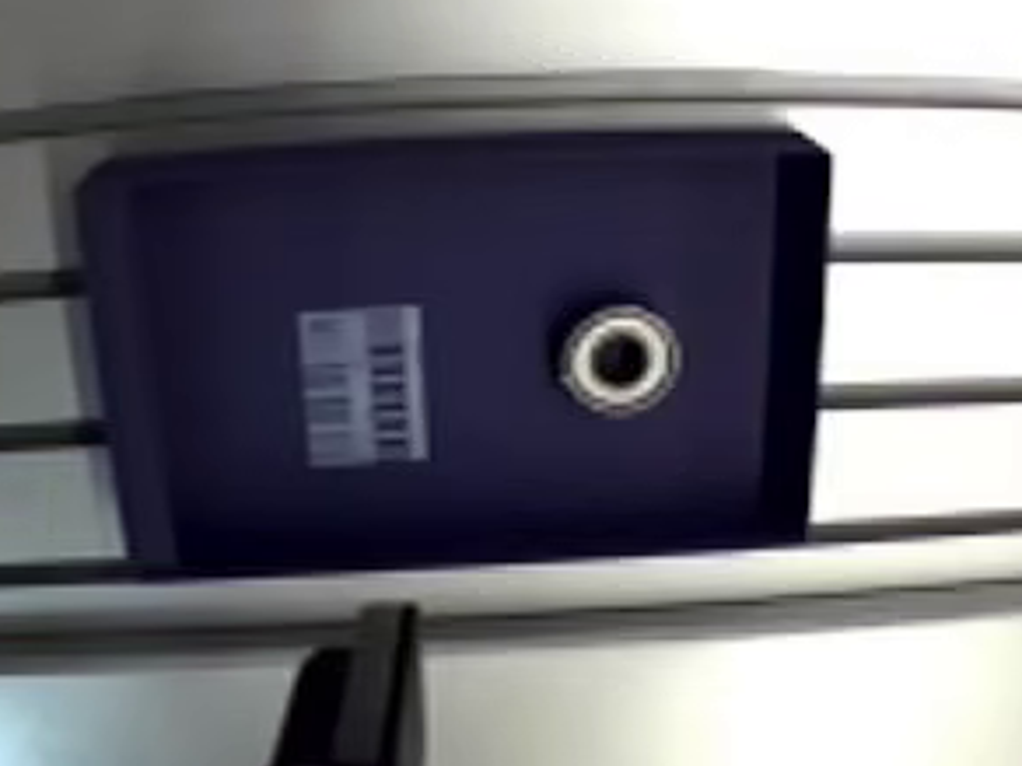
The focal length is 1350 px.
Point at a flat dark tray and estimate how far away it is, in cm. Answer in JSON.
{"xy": [232, 470], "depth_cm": 41.2}
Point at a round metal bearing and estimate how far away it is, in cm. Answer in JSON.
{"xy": [617, 358], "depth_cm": 40.4}
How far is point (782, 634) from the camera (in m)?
0.453
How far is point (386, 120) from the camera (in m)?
0.378
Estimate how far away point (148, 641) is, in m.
0.442
